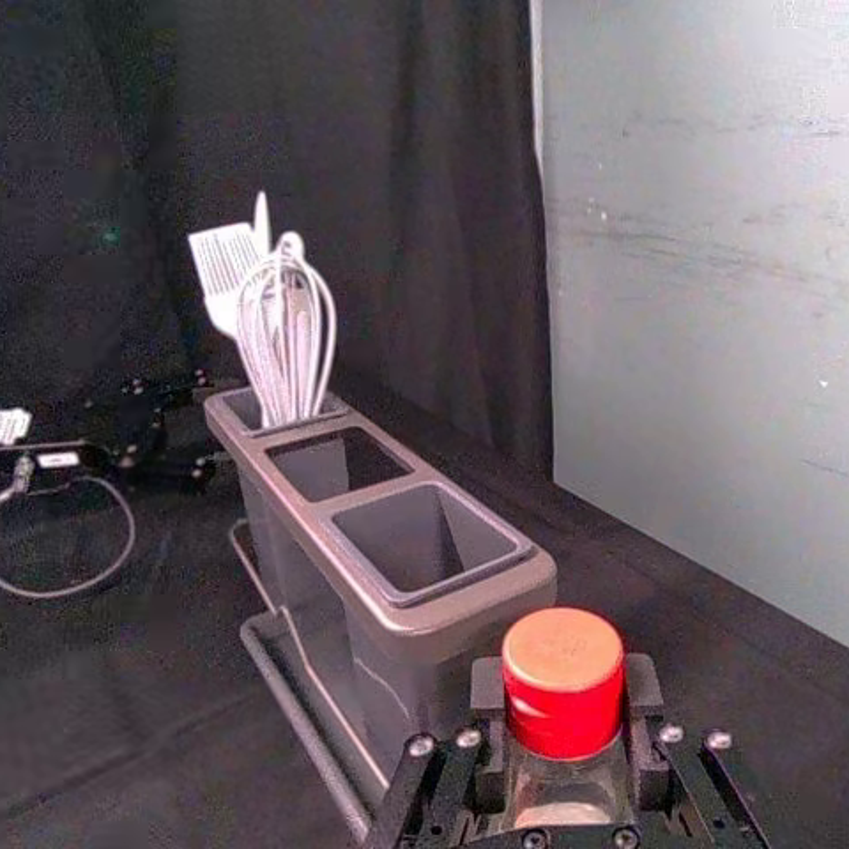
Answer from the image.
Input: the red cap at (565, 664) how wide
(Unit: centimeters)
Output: 2.4 cm
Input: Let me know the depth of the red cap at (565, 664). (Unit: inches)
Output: 5.6 in
